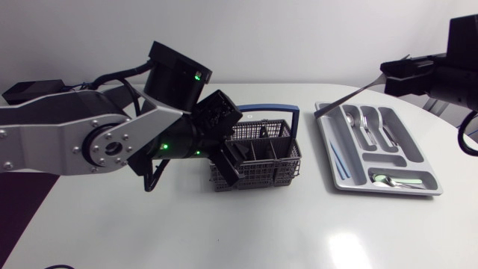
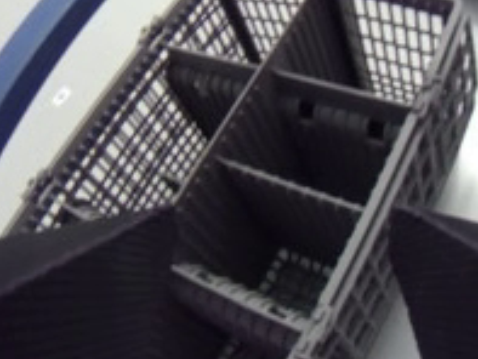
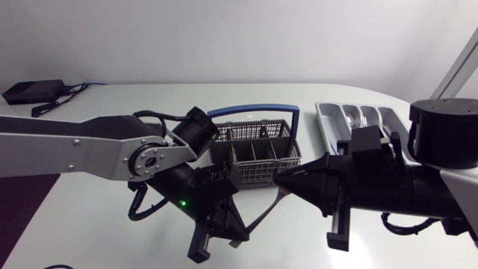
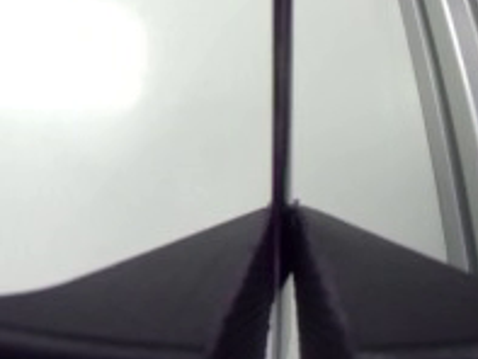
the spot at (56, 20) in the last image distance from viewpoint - 10 inches.
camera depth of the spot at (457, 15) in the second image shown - 9 inches.
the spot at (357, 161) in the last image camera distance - 10 inches.
